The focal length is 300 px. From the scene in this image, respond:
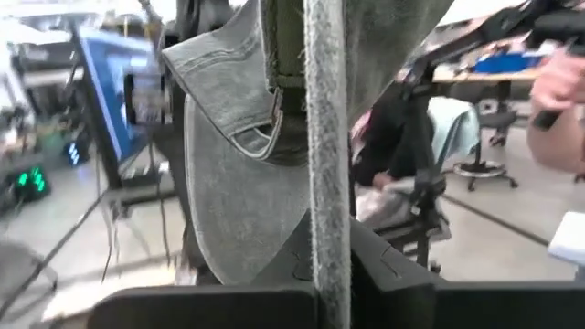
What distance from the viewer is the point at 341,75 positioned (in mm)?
64

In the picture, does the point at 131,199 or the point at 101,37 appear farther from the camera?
the point at 131,199

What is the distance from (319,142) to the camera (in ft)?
0.22

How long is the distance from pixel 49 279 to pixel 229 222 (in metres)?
2.82

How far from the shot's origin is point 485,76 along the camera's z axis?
3.31 m

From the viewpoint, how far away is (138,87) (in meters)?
0.28

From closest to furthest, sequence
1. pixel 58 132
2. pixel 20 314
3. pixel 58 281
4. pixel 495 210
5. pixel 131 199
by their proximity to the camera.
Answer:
pixel 131 199
pixel 20 314
pixel 58 281
pixel 495 210
pixel 58 132

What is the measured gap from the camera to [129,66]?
1022 millimetres

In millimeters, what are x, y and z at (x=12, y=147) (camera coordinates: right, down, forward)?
(-3613, -252, 3746)

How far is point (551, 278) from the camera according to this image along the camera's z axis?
1679mm

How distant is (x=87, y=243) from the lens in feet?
8.65

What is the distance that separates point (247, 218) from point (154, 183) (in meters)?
1.01

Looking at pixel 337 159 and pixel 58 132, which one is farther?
pixel 58 132

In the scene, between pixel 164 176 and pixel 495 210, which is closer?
pixel 164 176

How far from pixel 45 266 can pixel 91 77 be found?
90.20 inches

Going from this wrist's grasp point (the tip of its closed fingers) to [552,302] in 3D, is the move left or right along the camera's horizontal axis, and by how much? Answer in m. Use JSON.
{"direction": "right", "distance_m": 0.020}

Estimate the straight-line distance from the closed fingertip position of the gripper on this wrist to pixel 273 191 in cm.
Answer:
4.9

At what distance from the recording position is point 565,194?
256.0cm

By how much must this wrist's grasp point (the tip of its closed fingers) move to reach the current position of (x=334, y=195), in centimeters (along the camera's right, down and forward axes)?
(-0.1, -1.3, -4.3)

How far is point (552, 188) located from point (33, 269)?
4.24m

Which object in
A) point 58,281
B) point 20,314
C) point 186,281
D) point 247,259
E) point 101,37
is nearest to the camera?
point 247,259

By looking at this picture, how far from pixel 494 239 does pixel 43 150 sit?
5.41 m

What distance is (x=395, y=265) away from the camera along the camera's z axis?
0.06 metres

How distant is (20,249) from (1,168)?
2.40m

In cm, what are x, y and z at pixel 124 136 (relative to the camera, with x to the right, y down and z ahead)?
(-55.5, -10.0, 95.9)

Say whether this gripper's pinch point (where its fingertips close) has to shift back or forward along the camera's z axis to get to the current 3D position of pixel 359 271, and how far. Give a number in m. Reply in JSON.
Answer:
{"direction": "back", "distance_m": 0.043}

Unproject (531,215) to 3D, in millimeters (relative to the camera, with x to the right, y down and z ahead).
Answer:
(1870, 379, 2314)
